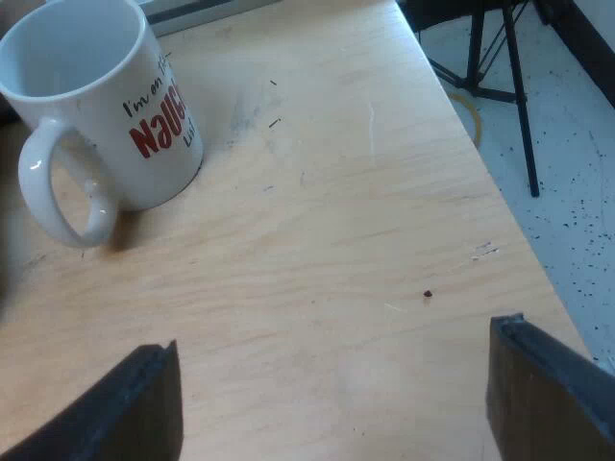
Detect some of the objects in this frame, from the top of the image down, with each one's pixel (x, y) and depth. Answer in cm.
1. black tripod: [471, 83], 133.0 cm
2. white mug: [98, 93], 27.8 cm

